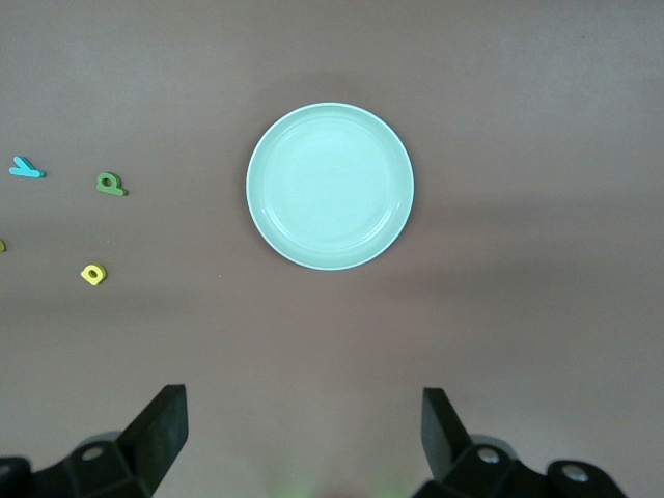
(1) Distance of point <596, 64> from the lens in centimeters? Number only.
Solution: 46.5
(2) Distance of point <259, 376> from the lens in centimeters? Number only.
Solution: 57.3
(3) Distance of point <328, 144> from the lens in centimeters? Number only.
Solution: 47.9
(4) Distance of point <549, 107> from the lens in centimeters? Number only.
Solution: 47.7
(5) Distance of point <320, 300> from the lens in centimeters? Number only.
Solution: 54.1
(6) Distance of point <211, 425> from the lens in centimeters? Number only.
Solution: 59.5
